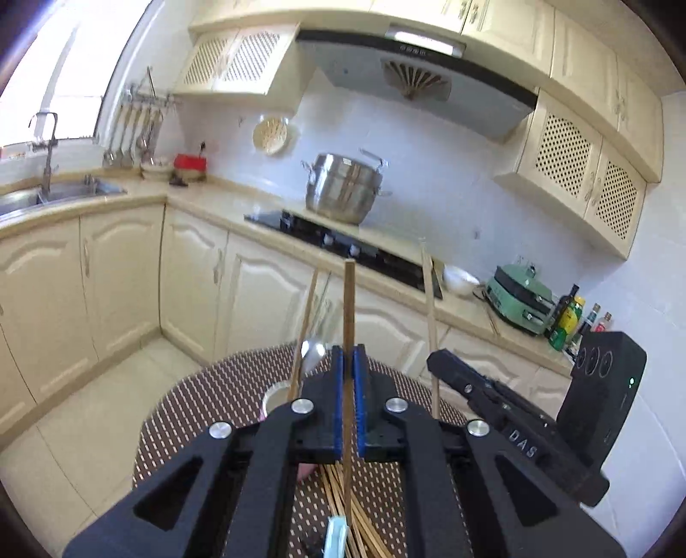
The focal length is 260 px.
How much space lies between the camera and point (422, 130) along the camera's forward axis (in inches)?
40.57

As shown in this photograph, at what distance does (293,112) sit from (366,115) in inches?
15.46

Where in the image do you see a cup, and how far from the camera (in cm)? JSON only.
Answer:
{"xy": [271, 397], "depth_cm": 24.2}

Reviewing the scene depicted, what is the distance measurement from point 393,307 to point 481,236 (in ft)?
2.209

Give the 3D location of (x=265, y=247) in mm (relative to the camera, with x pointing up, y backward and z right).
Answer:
(128, -816, -255)

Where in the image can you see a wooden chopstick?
(348,300)

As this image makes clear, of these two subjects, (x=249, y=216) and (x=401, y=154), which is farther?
(x=401, y=154)

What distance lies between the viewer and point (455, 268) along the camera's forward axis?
952 millimetres

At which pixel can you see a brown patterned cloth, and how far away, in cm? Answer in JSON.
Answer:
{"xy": [205, 412], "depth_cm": 28.8}

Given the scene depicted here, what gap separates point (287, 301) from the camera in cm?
85.8

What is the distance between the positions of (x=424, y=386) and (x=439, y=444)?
49.1 cm

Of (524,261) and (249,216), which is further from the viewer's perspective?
(524,261)

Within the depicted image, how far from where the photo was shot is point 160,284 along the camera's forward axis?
102.5 centimetres

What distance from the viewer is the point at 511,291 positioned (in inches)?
31.90

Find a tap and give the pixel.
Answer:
(47,174)

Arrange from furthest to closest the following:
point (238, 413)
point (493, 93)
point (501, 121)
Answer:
point (501, 121) → point (493, 93) → point (238, 413)

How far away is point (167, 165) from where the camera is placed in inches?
43.55

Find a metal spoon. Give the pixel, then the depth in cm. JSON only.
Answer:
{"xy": [313, 352], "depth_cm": 28.4}

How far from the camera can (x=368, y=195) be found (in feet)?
3.070

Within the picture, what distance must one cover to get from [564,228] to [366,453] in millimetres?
1447

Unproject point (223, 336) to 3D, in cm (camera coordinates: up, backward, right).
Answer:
(-20.5, -99.8, -50.3)

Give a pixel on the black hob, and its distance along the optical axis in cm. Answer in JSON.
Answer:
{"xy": [344, 244], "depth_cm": 91.4}

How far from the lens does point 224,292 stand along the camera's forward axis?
3.023 feet
